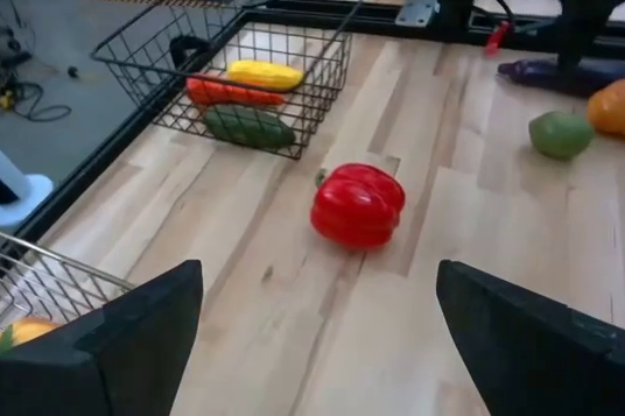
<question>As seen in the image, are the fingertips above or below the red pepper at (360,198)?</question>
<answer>Below.</answer>
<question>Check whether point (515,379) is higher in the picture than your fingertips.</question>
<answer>No.</answer>
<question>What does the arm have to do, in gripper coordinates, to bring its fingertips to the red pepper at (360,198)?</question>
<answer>Right: 5.5 centimetres, down: 5.2 centimetres, forward: 22.8 centimetres.</answer>
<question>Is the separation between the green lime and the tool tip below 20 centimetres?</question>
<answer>No.</answer>
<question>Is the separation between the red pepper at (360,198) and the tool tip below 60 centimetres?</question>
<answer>Yes.</answer>
